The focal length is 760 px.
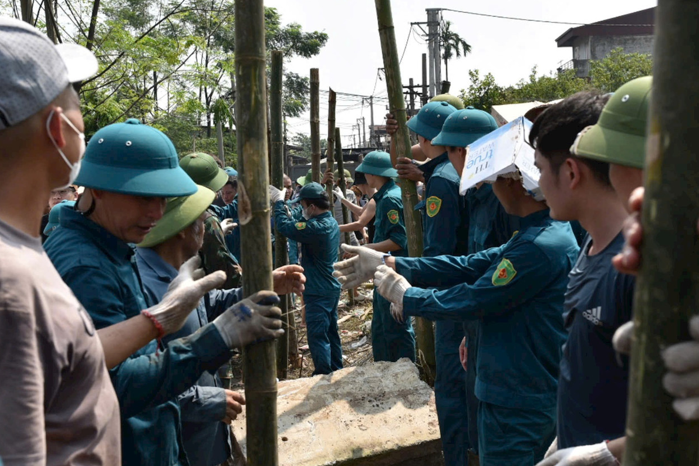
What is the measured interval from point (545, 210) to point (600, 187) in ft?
3.58

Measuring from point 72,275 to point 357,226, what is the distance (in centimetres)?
773

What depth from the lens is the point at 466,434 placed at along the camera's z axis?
524 centimetres

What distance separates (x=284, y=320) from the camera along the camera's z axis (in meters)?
7.71

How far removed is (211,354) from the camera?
104 inches

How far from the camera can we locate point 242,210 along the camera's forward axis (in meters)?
2.60

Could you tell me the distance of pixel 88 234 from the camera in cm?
270

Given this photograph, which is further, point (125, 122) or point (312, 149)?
point (312, 149)

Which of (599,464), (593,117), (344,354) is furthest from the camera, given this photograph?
(344,354)

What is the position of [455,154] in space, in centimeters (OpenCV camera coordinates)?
(77, -57, 556)

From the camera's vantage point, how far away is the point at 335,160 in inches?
723

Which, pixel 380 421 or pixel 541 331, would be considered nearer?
pixel 541 331

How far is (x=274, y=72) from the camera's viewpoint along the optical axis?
348 inches

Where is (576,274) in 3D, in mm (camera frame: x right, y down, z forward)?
(802, 148, 2686)

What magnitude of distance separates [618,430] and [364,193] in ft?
40.9

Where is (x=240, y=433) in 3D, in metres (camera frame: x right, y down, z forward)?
(-0.79, 1.45, 5.55)

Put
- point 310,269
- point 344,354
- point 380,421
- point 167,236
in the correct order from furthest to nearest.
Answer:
point 344,354
point 310,269
point 380,421
point 167,236

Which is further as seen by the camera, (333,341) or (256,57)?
(333,341)

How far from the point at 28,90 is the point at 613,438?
209 cm

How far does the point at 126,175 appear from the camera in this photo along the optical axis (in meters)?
2.82

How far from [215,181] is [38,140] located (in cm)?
402

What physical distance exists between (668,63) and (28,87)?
1.45 meters

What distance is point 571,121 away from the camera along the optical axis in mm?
2841
